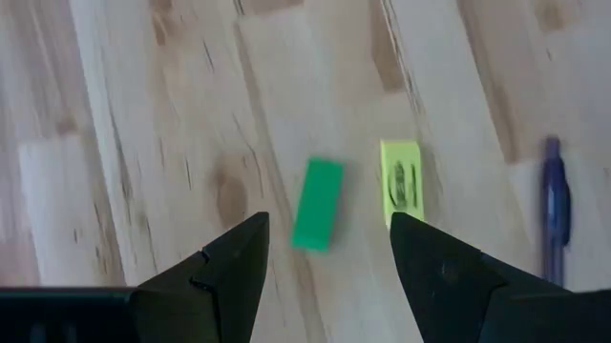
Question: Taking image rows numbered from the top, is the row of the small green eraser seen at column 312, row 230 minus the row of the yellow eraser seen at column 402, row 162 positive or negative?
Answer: Positive

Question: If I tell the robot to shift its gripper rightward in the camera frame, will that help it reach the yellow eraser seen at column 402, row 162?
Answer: Yes

